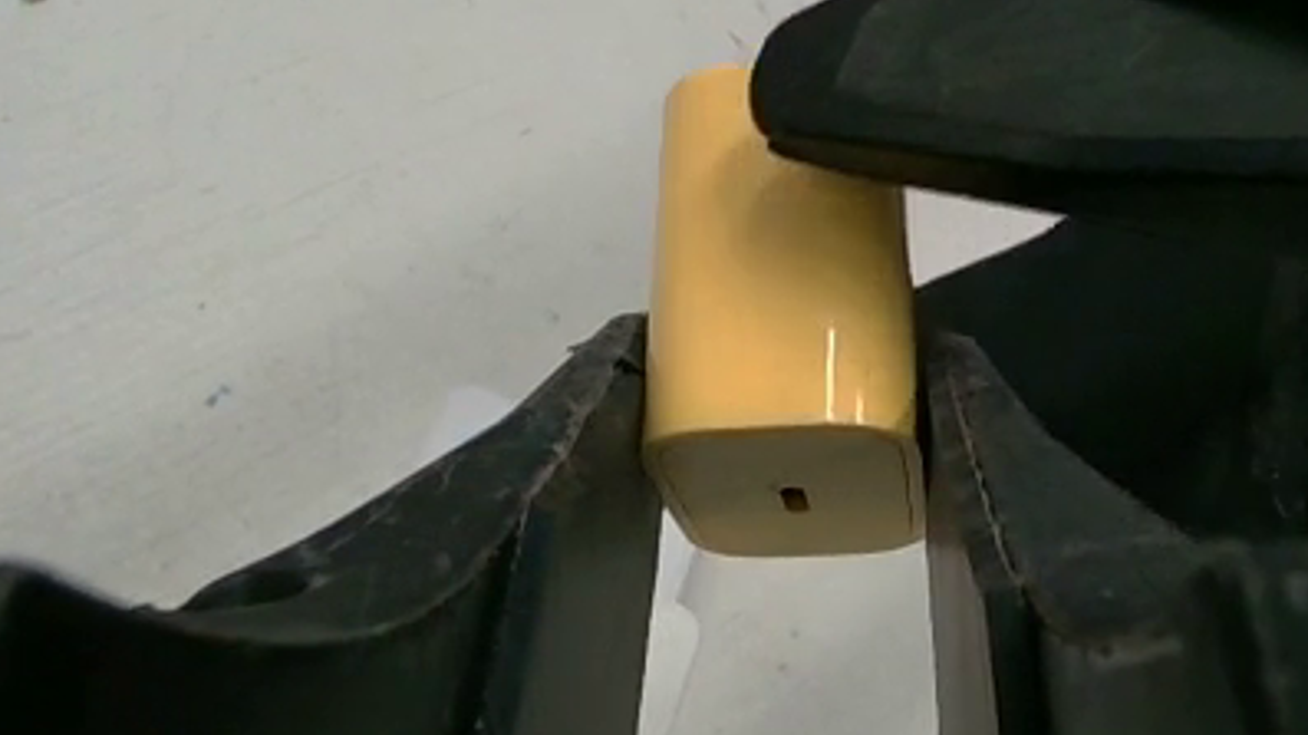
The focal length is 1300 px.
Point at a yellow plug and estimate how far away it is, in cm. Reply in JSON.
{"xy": [779, 397], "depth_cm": 12.2}
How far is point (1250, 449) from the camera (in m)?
0.17
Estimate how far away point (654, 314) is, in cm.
13.1
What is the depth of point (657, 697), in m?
0.34
